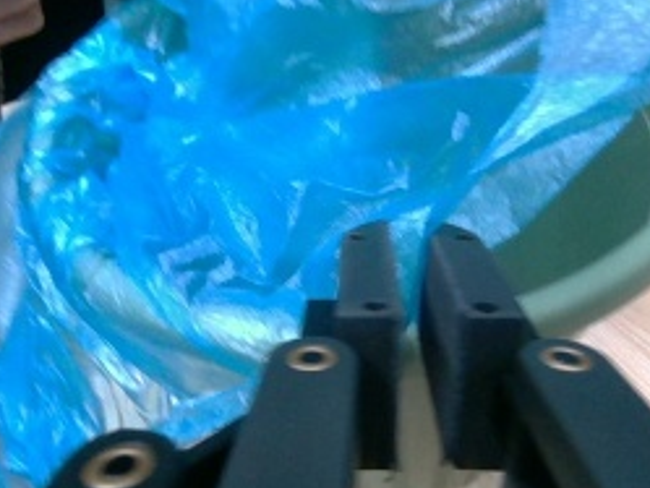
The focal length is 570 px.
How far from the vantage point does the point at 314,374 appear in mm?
66

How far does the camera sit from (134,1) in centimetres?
21.6

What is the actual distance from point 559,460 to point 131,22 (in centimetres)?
21.2

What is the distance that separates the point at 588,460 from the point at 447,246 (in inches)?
1.86

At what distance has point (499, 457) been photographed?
75mm

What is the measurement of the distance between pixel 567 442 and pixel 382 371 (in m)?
0.026

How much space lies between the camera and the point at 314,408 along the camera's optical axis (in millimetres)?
60

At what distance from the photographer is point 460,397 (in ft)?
0.245

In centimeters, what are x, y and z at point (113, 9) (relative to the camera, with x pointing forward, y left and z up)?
(22.1, 8.1, 9.0)

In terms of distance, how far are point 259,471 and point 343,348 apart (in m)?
0.021

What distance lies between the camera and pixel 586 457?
0.051 metres

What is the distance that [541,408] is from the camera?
0.060 meters

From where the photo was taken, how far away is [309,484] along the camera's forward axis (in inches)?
1.98

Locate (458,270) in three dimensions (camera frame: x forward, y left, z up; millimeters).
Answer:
(85, -20, -4)

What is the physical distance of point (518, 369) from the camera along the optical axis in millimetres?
68

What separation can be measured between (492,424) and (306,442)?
0.031m

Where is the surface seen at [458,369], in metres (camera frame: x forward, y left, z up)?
(0.074, -0.018, -0.017)
